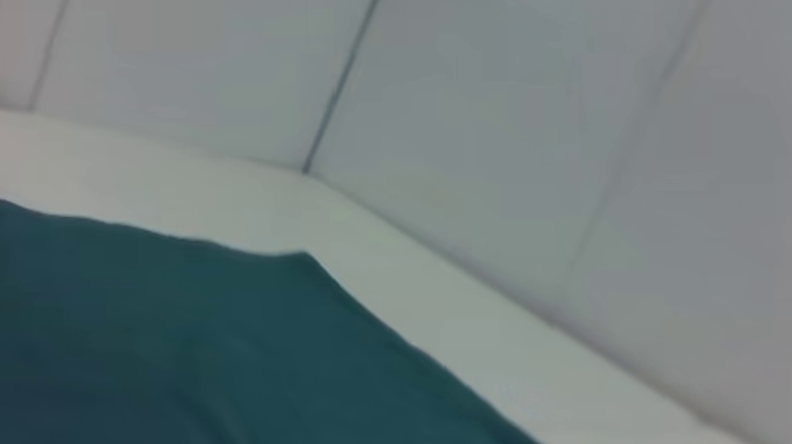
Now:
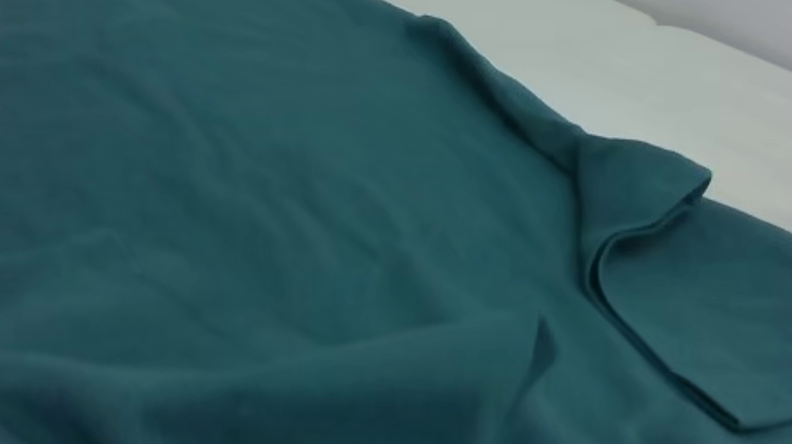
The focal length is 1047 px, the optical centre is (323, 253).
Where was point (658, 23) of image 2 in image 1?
[703, 424]
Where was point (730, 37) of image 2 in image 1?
out of view
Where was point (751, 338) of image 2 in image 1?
out of view
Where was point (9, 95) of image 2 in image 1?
[102, 415]
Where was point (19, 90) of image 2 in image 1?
[112, 411]
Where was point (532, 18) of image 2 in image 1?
[584, 401]
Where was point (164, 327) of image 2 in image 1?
out of view
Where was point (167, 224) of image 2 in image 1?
out of view
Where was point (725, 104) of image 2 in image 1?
out of view
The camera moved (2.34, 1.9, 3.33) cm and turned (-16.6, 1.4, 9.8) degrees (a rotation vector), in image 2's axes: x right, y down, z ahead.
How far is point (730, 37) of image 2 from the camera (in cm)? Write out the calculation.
Same point in image 1: out of view, so can't triangulate
Depth ≈ 87.0 cm
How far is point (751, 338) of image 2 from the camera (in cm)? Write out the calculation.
Same point in image 1: out of view, so can't triangulate
Depth ≈ 41.2 cm
